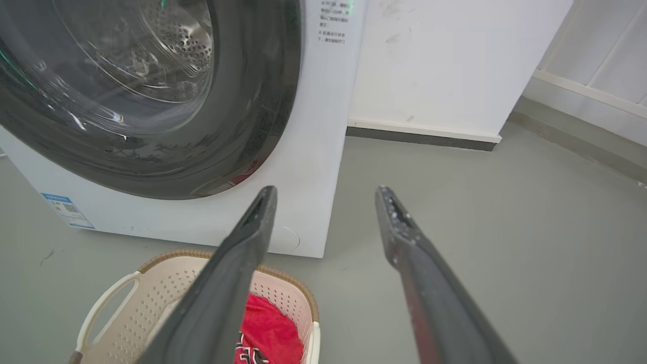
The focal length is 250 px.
The surface at [149, 273] is farther from the camera than the surface at [318, 20] by 15.1 centimeters.
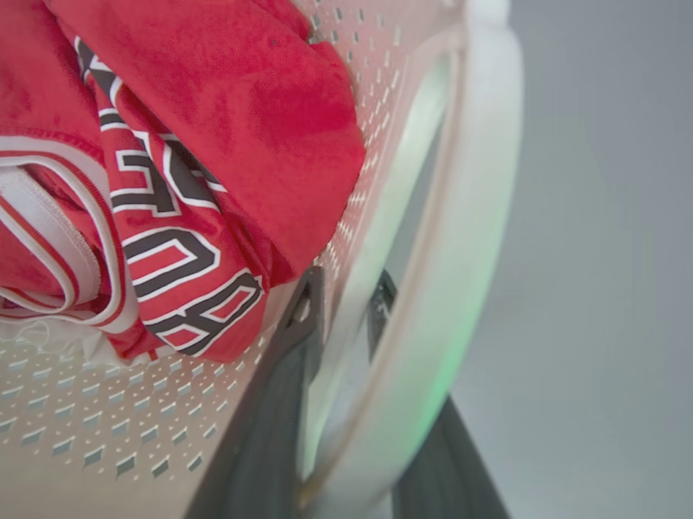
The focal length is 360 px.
The surface at [634, 199] is farther from the camera than the surface at [229, 233] by 16.9 centimeters.
